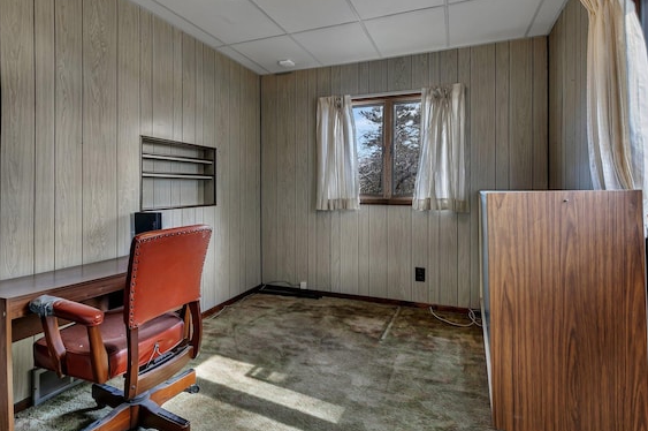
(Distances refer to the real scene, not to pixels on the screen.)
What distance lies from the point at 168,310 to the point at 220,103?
248 cm

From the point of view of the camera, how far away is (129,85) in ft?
8.41

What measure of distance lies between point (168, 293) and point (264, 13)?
87.0 inches

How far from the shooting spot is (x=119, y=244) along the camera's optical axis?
8.35 ft

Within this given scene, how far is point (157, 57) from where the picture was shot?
2.79m

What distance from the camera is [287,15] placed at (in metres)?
2.76

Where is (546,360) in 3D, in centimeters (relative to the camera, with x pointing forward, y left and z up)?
(153, -91, -59)

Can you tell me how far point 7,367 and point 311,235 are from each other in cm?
289

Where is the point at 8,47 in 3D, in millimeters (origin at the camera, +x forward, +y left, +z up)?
(1854, 1697, 901)

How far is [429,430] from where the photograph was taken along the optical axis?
72.2 inches

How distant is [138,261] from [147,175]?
4.93 ft

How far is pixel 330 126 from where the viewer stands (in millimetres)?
3870

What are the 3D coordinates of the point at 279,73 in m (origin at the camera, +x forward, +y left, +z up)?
(4.11, 0.53, 1.65)

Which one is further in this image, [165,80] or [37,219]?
[165,80]

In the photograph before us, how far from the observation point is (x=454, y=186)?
3438mm

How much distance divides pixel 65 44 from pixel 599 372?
10.6 ft

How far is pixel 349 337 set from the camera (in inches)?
117

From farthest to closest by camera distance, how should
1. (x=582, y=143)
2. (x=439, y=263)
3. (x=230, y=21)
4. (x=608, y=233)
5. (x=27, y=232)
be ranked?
(x=439, y=263) > (x=230, y=21) > (x=582, y=143) > (x=27, y=232) > (x=608, y=233)

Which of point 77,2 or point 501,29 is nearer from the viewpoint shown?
point 77,2

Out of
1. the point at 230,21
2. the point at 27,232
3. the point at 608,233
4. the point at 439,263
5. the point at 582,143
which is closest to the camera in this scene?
the point at 608,233

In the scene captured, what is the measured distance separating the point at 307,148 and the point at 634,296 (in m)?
3.15

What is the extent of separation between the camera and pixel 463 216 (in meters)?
3.52

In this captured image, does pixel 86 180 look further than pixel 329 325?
No
